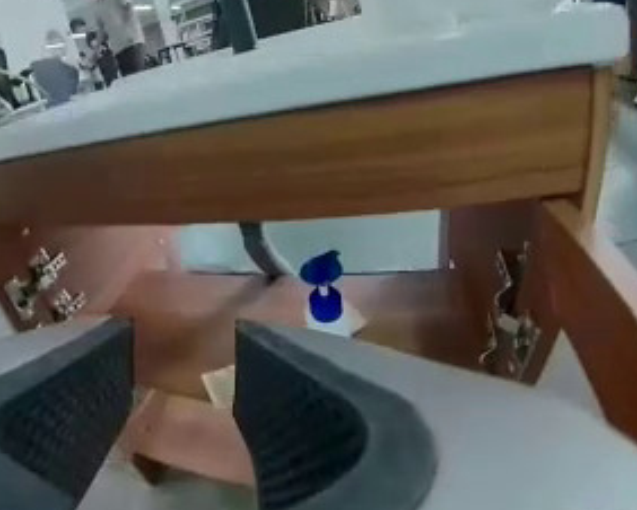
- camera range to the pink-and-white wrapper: No pink-and-white wrapper visible
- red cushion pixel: No red cushion visible
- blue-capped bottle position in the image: [321, 289]
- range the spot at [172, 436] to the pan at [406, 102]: Not visible
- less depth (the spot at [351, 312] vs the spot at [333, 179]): The spot at [333, 179]
